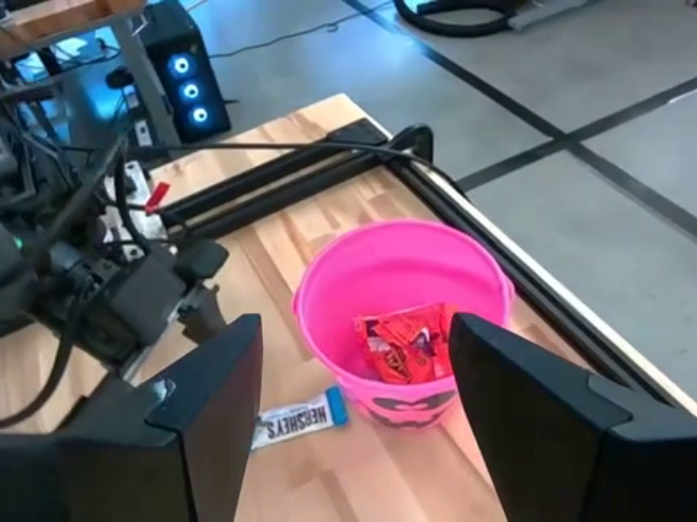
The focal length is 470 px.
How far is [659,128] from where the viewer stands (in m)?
1.873

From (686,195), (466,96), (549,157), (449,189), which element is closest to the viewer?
(449,189)

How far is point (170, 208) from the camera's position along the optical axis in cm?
57.1

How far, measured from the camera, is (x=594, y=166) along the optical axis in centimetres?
177.4

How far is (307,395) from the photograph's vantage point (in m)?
0.414

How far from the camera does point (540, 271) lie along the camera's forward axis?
47.0 cm

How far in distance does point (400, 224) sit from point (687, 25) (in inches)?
107.98

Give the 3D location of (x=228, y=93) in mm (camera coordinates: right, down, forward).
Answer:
(-620, -866, 2403)

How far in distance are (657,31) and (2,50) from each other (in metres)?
2.701

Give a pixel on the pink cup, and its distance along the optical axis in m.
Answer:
(363, 273), 0.405 m

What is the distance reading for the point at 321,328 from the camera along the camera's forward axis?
1.210 ft

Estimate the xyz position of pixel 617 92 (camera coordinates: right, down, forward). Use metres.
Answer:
(1.146, -0.722, 2.057)

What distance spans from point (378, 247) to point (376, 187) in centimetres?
20.2

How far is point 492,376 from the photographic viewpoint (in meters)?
0.088

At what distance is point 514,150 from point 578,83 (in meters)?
0.570

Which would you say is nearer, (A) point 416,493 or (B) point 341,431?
(A) point 416,493

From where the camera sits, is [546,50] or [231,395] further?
[546,50]

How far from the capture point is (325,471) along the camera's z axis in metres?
0.372
